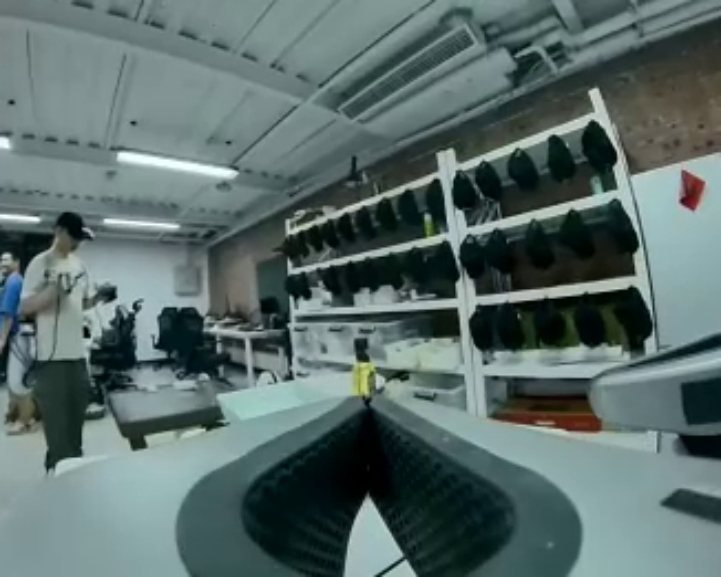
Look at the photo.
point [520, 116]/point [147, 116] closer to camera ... point [520, 116]
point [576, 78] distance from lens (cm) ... 207
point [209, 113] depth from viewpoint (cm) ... 297
